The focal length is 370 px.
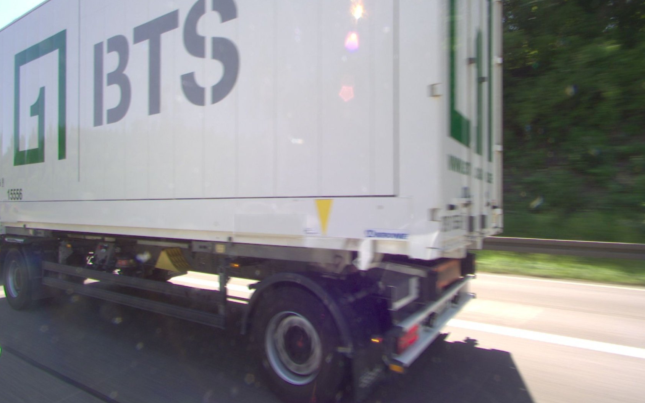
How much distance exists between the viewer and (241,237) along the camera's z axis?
3083 millimetres

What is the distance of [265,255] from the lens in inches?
115

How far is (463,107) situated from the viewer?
2089 mm

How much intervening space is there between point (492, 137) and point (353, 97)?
911mm

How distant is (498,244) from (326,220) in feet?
3.57

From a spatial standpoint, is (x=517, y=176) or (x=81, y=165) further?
(x=81, y=165)

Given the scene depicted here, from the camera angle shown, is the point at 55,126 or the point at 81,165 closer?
the point at 81,165

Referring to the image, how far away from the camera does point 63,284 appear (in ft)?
16.2

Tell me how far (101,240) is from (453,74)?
513 centimetres

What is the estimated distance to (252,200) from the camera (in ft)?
9.63

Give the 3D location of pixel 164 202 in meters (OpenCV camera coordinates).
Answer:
(-1.48, 0.01, 3.55)

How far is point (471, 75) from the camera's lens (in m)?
2.06

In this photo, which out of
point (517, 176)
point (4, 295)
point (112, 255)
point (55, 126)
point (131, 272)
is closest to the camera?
point (517, 176)

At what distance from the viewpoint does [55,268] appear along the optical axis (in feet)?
16.3

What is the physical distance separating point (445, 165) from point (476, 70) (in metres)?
0.52

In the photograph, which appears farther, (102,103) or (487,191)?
(102,103)

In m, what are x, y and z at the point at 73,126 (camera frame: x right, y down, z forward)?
(-2.91, -0.85, 4.48)

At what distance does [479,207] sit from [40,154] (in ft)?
17.9

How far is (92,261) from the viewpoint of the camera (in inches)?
177

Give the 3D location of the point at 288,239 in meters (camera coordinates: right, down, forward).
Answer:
(-0.25, 0.27, 2.78)

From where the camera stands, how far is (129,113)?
151 inches

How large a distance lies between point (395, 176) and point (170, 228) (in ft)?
7.34

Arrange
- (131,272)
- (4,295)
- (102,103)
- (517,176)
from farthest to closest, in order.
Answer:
(4,295), (131,272), (102,103), (517,176)
